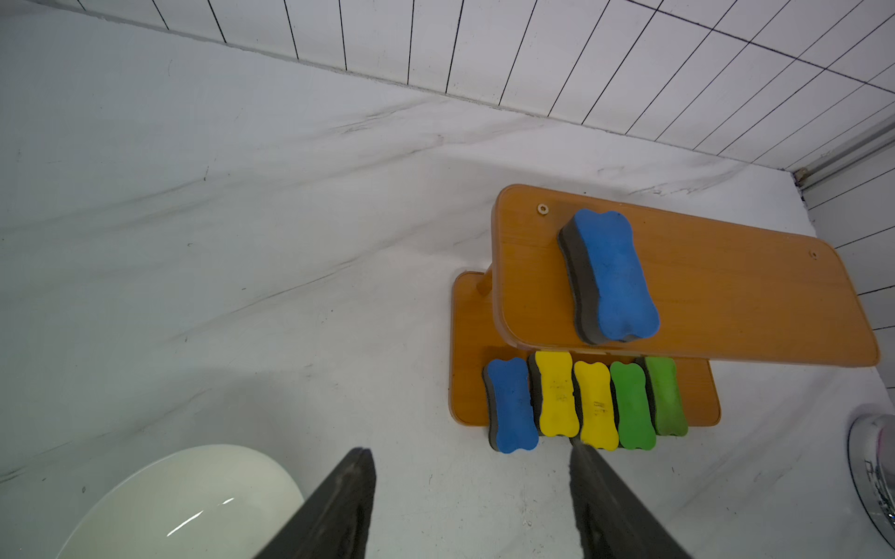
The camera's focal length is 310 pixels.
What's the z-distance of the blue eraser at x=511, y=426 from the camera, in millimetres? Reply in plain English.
The blue eraser at x=511, y=426 lies at roughly 256 mm from the camera.

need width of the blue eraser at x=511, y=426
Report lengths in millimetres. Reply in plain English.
Width-wise, the blue eraser at x=511, y=426 comes in at 36 mm.

